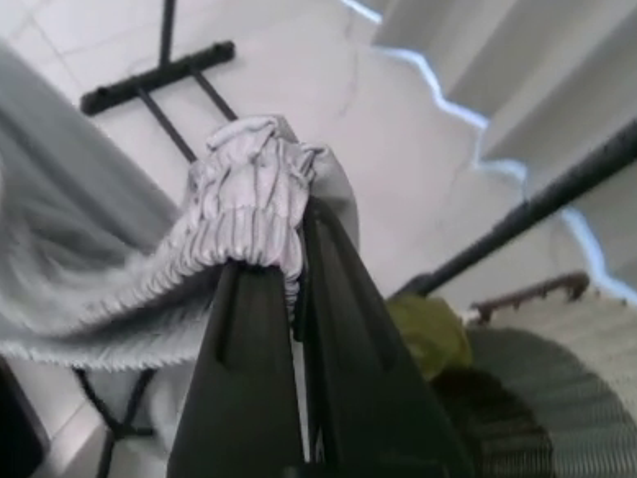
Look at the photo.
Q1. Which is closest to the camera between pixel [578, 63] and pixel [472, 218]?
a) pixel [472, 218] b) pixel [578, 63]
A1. b

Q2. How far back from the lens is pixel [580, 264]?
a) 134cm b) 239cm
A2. a

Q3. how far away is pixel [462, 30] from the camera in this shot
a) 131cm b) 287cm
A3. a

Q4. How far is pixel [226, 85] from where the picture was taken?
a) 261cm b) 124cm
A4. b

